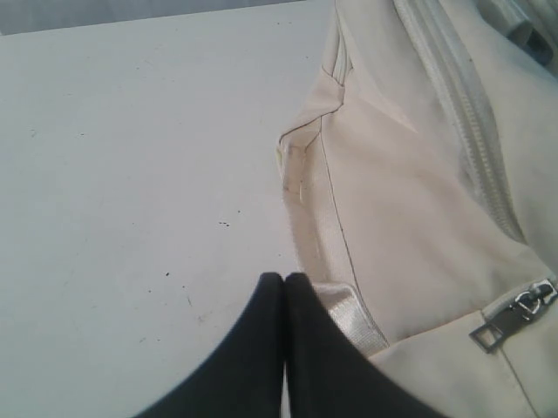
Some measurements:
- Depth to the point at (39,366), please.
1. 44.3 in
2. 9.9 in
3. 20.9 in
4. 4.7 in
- 2. 9.9 in
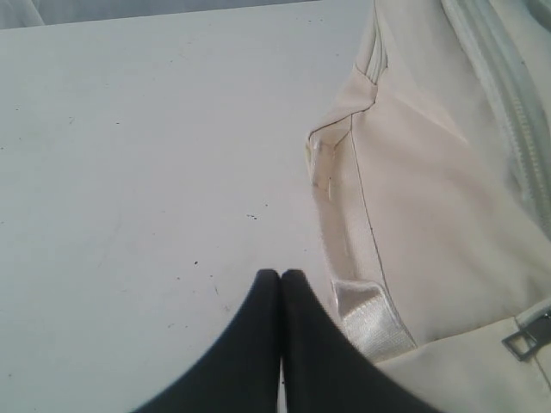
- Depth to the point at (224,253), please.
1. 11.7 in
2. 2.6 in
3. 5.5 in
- 1. 11.7 in
